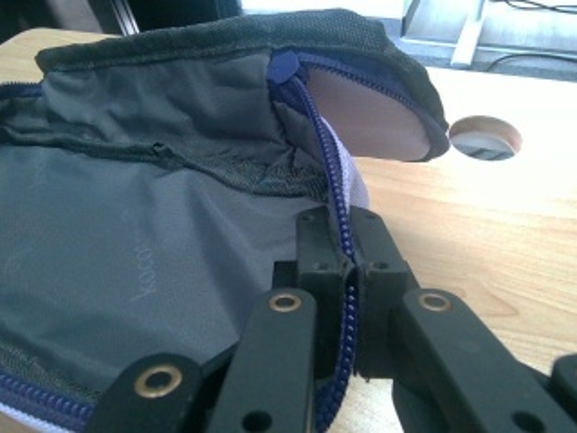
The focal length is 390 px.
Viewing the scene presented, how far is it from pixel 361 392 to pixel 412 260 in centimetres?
7.8

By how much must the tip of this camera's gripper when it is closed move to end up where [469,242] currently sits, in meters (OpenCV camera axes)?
(0.091, 0.009, 0.109)

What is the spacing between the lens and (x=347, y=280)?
78mm

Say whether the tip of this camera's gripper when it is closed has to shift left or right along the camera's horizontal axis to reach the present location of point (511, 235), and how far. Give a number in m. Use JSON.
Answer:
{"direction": "right", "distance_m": 0.115}

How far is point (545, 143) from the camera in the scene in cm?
26.2

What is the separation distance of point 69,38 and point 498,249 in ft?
1.655

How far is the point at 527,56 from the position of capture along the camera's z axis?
1.467m

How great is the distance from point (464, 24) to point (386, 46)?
1847 millimetres

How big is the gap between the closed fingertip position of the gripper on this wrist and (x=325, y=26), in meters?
0.070

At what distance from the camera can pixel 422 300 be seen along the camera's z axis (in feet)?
0.225

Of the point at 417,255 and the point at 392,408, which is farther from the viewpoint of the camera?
the point at 417,255

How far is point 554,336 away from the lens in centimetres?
18.1

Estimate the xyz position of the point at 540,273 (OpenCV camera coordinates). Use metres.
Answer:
(0.134, 0.030, 0.202)

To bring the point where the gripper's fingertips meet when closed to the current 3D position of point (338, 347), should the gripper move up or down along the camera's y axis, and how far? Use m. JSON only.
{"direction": "down", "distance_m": 0.019}

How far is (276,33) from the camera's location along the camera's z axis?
138 mm

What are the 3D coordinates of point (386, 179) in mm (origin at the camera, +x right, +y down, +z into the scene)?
(66, -25, 260)

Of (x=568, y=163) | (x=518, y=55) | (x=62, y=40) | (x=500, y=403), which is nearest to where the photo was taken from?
(x=500, y=403)

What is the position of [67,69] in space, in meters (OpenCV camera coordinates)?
(-0.110, -0.074, 0.198)

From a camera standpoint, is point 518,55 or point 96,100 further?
point 518,55

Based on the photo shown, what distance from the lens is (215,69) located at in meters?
0.163

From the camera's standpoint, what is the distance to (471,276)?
0.207 metres

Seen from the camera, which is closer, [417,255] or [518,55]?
[417,255]

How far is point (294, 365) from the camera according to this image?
0.056 m

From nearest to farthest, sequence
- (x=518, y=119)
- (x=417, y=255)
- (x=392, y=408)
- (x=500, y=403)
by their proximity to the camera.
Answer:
1. (x=500, y=403)
2. (x=392, y=408)
3. (x=417, y=255)
4. (x=518, y=119)

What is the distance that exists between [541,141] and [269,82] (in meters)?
0.219

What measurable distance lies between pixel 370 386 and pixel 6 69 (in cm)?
49.2

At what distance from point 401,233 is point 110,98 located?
17.2 centimetres
